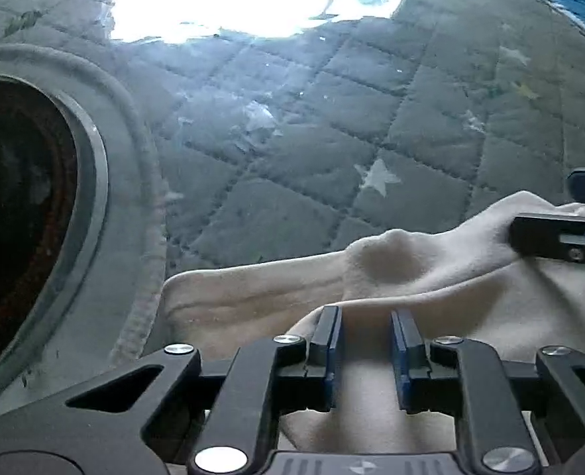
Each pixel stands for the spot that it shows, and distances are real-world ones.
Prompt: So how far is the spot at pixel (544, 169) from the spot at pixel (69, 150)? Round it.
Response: About 11 in.

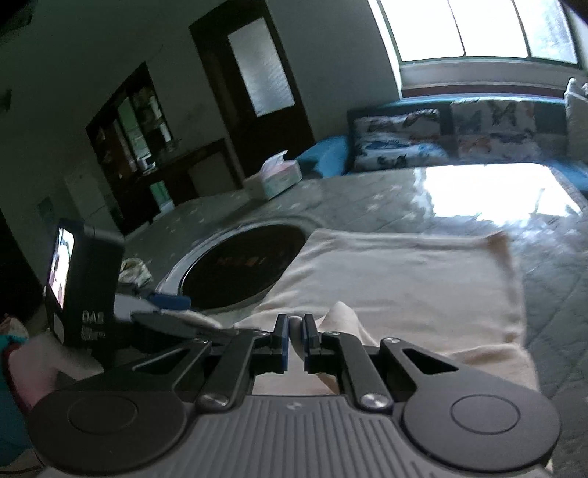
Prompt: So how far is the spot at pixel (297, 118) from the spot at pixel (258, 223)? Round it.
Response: About 80 in.

